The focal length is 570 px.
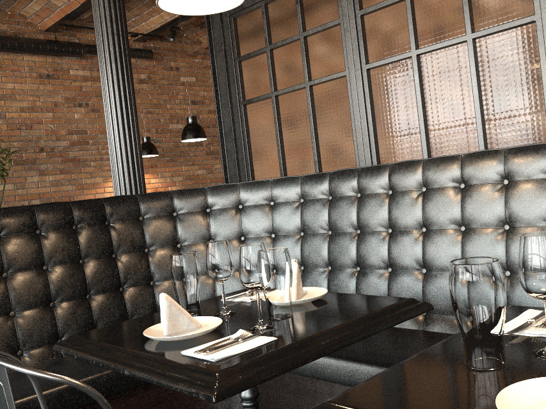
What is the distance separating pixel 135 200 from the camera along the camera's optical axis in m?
3.04

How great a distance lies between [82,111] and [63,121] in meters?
0.31

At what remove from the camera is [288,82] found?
3593 millimetres

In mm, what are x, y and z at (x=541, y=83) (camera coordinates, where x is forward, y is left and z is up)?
(2463, -1181, 533)

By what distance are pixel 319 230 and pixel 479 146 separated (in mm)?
870

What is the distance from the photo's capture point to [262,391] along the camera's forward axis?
2488mm

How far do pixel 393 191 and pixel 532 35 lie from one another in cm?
92

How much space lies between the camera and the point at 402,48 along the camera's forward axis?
296cm

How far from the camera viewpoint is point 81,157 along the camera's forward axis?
24.7ft

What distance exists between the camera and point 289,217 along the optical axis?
2963 mm

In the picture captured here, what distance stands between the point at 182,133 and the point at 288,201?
3.44 meters

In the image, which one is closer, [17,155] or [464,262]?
[464,262]

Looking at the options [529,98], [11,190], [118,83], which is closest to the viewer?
[529,98]

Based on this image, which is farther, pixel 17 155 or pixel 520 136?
pixel 17 155

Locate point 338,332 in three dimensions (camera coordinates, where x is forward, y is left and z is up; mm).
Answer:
(1540, -177, -346)

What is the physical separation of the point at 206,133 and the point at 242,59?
16.8 feet

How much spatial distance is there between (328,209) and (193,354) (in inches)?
59.3

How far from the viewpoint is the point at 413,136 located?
297cm

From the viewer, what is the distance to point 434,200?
237 cm

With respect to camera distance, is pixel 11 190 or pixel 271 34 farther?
pixel 11 190

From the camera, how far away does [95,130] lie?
765 cm

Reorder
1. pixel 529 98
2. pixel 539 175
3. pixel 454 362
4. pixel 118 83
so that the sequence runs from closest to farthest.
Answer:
pixel 454 362
pixel 539 175
pixel 529 98
pixel 118 83

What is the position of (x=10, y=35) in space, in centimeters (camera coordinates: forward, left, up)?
(699, 322, 208)
